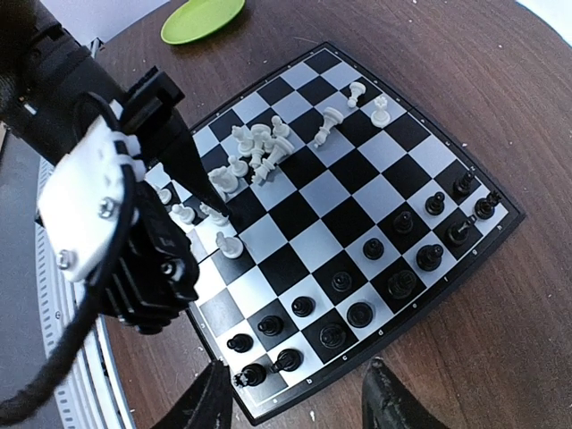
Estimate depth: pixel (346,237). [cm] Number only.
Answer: 23.2
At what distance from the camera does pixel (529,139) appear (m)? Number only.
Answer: 0.236
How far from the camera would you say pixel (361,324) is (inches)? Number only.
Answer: 7.9
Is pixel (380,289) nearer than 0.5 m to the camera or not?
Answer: yes
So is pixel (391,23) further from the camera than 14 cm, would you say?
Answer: yes
